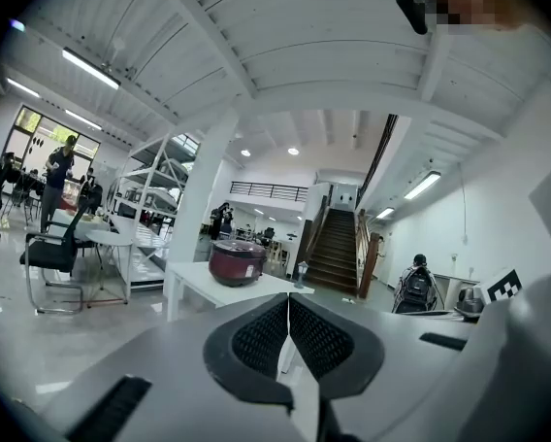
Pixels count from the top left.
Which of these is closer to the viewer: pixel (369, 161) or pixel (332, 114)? The closer one is pixel (332, 114).
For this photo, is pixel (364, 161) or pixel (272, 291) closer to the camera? Pixel (272, 291).
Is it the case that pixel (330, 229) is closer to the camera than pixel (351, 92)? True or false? false
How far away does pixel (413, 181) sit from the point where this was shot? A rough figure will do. 2.4 m or so.
